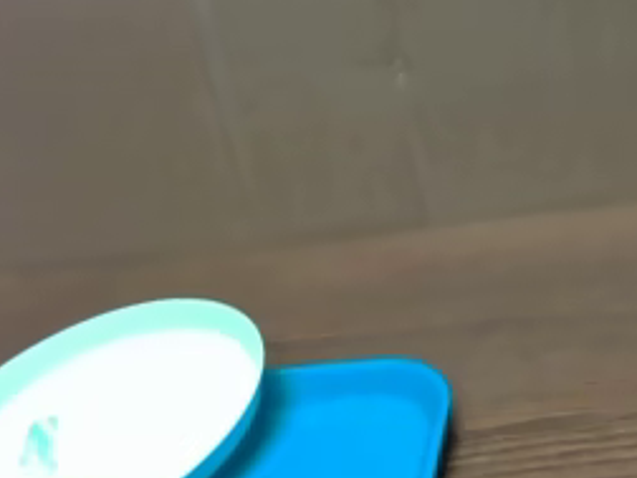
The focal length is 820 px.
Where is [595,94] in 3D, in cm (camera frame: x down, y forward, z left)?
(-10.6, 57.5, -20.2)

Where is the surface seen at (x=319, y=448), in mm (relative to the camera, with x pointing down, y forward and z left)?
(107, 427, -3)

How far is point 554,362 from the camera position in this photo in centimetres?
44.0

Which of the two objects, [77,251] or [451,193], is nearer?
[451,193]

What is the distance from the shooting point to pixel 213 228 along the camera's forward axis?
2.404 feet

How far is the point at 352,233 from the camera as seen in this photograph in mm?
684

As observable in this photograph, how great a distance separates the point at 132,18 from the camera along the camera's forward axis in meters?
0.675

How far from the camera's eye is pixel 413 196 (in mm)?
658

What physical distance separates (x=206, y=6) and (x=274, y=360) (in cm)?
28.4

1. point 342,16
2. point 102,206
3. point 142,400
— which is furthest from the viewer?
point 102,206

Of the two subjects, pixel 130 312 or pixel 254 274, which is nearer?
pixel 130 312

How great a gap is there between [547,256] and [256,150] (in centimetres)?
25.8

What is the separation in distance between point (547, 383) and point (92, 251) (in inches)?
19.00

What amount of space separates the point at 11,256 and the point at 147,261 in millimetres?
144

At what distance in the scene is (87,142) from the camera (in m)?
0.737

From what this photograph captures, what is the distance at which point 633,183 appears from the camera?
1.942 feet

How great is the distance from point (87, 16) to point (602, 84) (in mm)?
402

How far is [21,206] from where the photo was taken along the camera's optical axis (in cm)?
78.7

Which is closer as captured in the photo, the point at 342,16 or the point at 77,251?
the point at 342,16

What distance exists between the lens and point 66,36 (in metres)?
0.701

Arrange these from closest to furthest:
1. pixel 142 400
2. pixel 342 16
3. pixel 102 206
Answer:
pixel 142 400
pixel 342 16
pixel 102 206

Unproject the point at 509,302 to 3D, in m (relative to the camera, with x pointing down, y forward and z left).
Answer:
(0.040, 0.513, -0.122)

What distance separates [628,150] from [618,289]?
14.4cm
